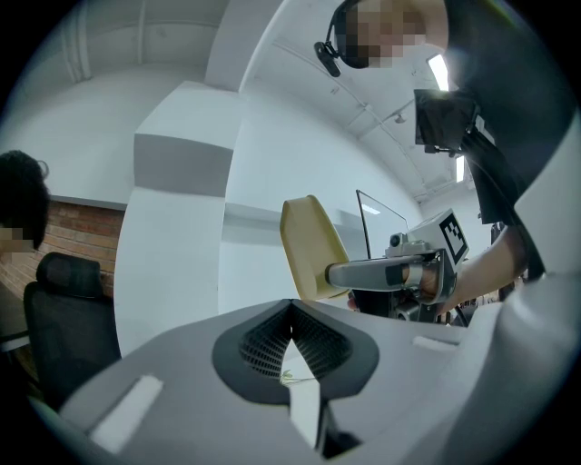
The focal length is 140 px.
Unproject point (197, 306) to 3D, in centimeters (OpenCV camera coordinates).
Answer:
(-33.4, 26.9, 40.0)

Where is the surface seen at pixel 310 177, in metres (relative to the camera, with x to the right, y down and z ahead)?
(0.140, -0.386, 0.929)

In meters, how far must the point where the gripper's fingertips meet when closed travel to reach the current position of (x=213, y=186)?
0.57

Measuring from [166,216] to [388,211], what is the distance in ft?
5.39

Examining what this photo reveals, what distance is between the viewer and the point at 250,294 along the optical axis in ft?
2.22

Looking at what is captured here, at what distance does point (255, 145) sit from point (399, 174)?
3.35 meters

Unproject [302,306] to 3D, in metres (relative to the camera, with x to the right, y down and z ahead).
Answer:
(0.009, 0.057, 0.096)

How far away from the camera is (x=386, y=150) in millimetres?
1965

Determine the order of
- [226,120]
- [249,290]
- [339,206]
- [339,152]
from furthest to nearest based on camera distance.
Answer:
1. [339,152]
2. [339,206]
3. [249,290]
4. [226,120]

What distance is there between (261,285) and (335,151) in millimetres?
1419

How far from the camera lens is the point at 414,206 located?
2964mm

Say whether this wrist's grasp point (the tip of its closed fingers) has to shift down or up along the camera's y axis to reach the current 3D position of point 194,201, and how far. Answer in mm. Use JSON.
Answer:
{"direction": "up", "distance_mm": 178}

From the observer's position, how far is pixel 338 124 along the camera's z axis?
1.62m

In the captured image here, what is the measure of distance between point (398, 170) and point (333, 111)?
204.7cm

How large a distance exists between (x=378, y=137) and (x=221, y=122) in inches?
94.63

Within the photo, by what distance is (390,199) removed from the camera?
72.41 inches

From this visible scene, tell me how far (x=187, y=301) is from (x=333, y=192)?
1098mm

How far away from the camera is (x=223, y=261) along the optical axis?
657 millimetres

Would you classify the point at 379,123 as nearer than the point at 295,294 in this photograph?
No

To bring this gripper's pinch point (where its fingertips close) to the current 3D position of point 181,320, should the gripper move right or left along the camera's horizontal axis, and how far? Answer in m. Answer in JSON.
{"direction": "left", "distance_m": 0.394}

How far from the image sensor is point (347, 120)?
1587 mm

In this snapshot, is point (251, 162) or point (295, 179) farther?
point (295, 179)

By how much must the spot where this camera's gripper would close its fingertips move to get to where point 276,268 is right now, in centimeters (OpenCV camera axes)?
(-9.0, 16.4, 68.0)

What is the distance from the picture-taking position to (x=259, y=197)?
67.7cm

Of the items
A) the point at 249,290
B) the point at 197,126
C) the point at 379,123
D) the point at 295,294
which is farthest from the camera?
the point at 379,123

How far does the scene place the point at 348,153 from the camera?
142.2 cm
